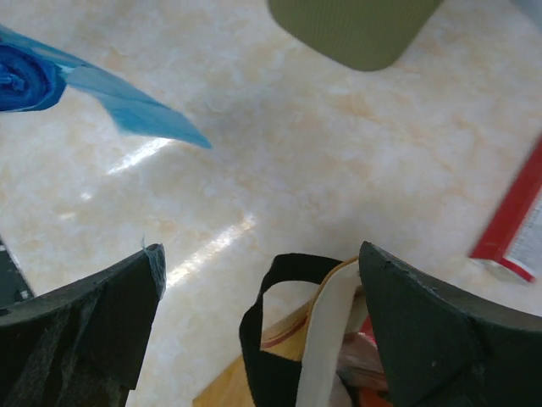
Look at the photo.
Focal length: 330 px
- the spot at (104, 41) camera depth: 17.2 inches.
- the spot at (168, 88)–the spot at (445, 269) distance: 16.0 inches.
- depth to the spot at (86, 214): 16.1 inches.
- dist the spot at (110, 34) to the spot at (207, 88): 6.1 inches.
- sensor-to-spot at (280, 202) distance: 15.9 inches.
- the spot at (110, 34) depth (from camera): 17.2 inches.
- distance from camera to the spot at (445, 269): 15.2 inches.
